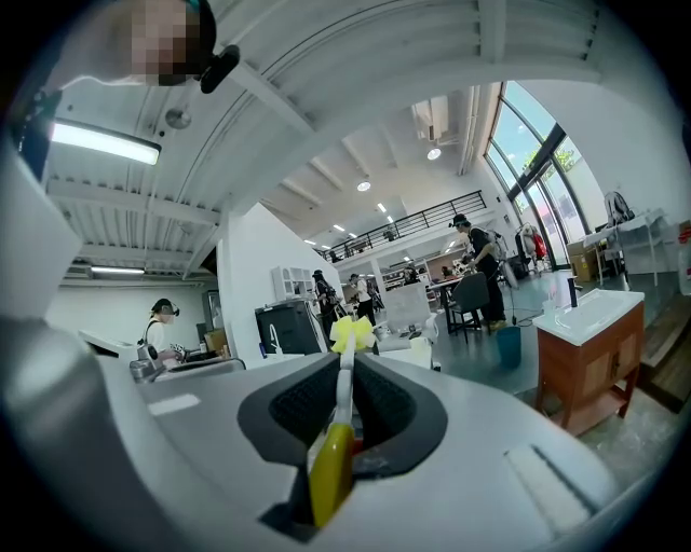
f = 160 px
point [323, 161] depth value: 5.470m.
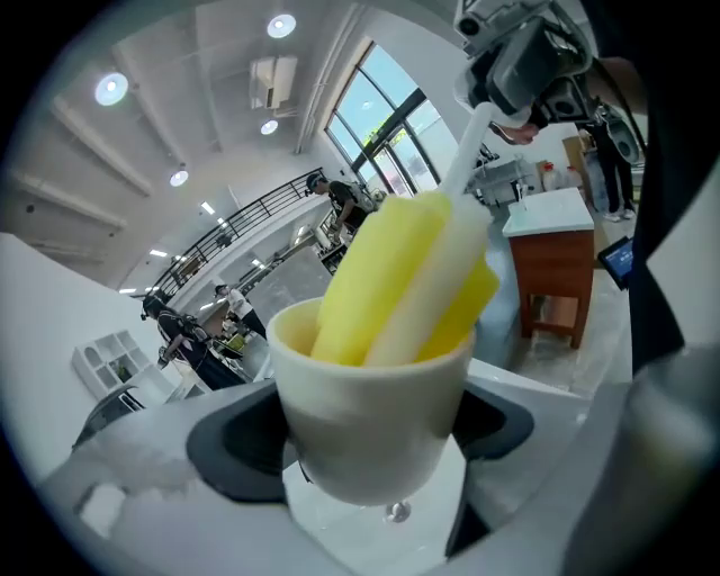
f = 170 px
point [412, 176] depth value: 3.720m.
